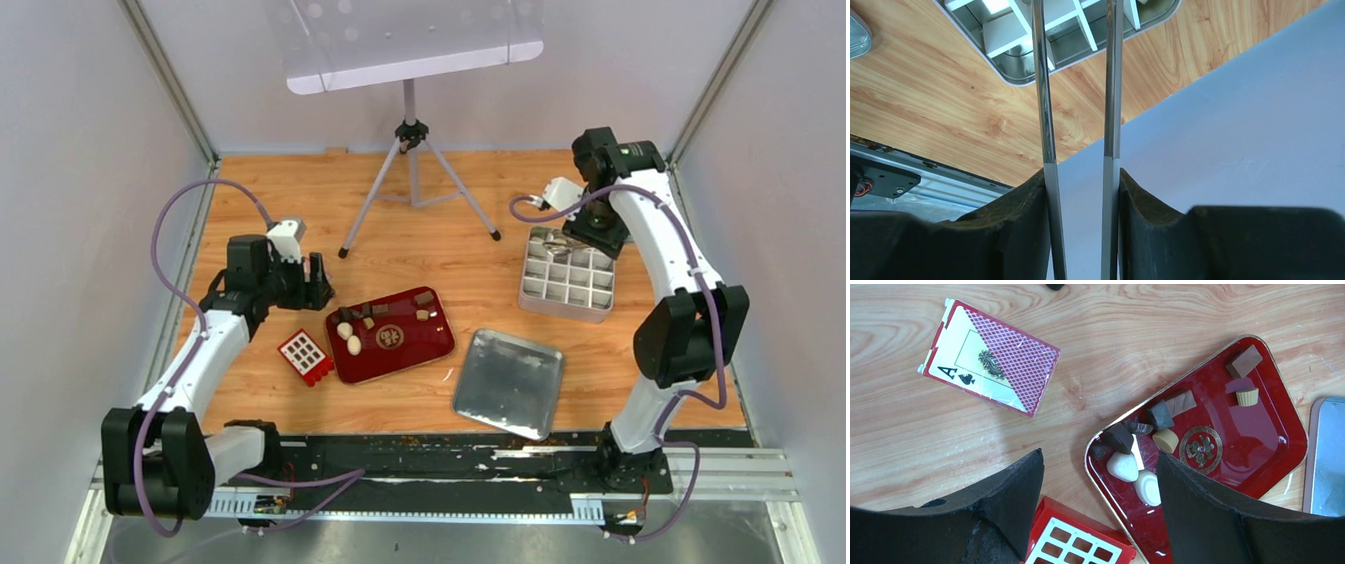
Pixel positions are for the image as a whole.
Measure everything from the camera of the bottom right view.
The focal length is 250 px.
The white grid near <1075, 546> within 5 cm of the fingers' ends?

no

